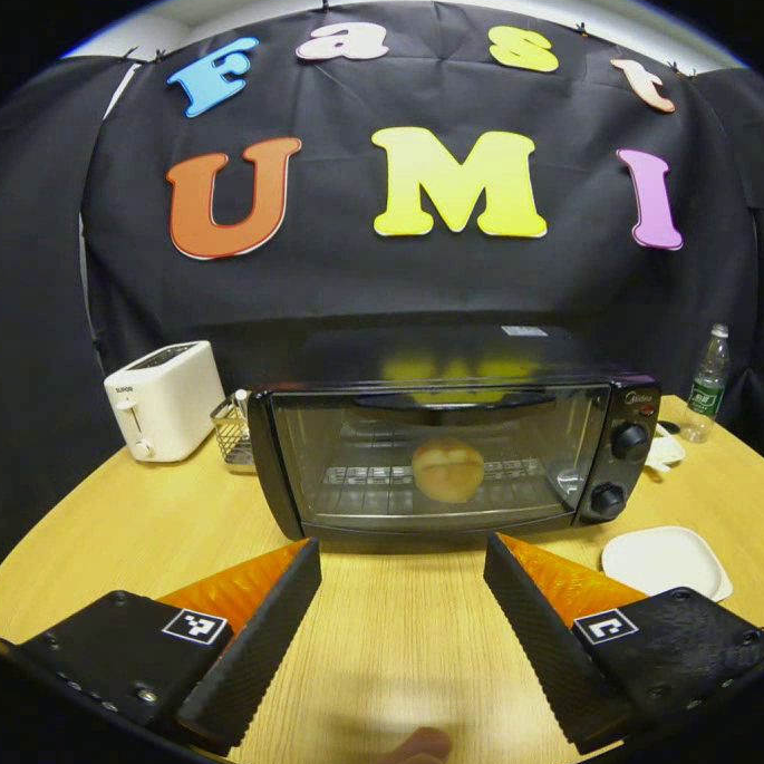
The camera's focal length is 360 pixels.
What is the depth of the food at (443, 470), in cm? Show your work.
Actual span: about 5.6 cm
Endpoints: (413, 470), (483, 470)
Span in pixels = 483 - 413 = 70 px
Distance from the camera = focal length * actual span / span in pixels = 360 * 5.6 / 70 = 28.8 cm
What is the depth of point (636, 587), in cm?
22.1
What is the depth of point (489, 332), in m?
0.383
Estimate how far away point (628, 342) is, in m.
0.647
